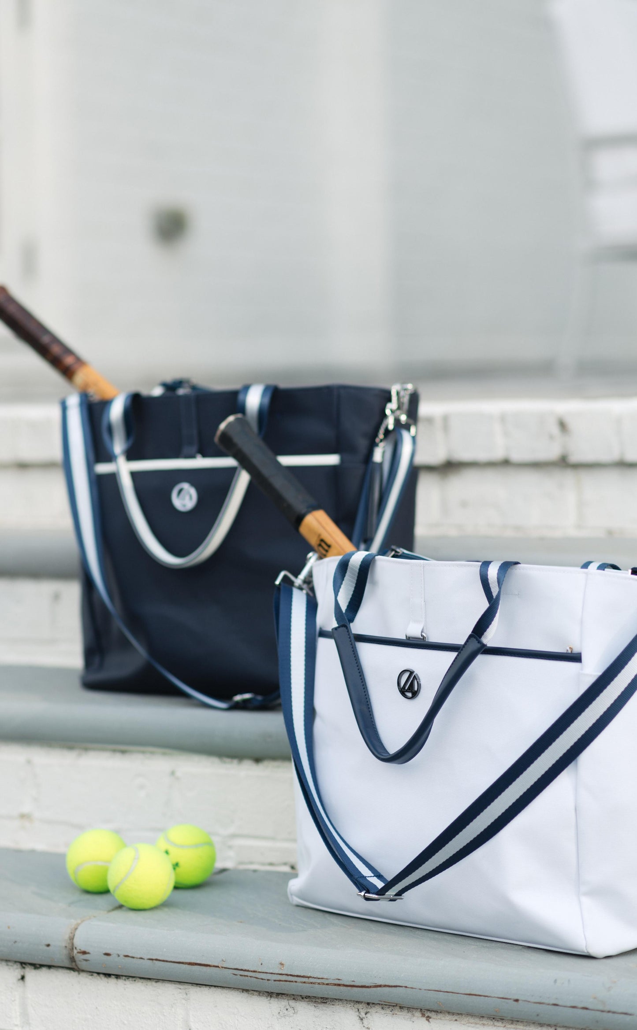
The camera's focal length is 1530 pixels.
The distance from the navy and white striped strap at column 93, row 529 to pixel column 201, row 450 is 0.2 meters.
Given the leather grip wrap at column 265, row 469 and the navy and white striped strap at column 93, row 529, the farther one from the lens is the navy and white striped strap.
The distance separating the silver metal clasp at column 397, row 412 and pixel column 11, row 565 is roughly 0.6 meters.
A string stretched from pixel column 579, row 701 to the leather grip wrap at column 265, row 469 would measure 0.4 meters.
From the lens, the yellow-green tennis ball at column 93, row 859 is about 1.6 meters away.
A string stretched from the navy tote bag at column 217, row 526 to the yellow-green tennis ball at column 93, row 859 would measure 0.4 meters.
